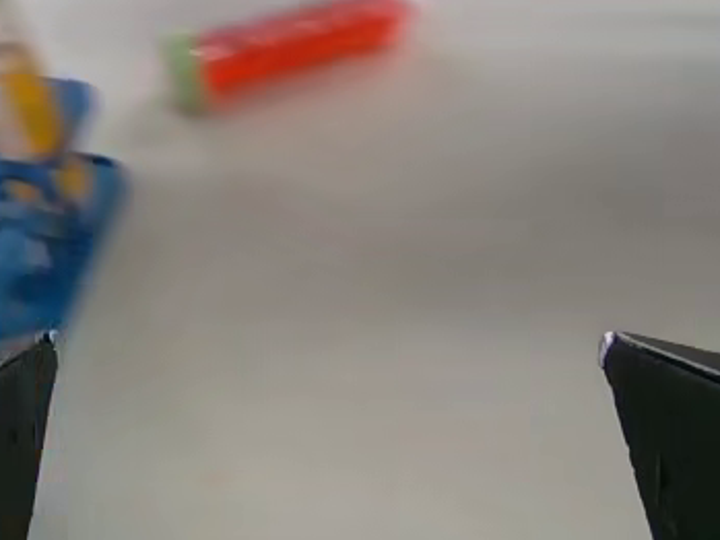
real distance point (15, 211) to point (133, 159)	7 centimetres.
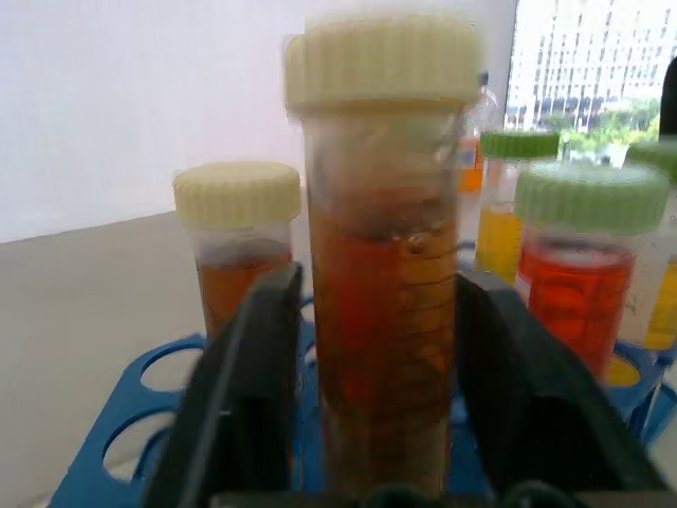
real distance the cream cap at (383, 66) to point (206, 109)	58 centimetres.
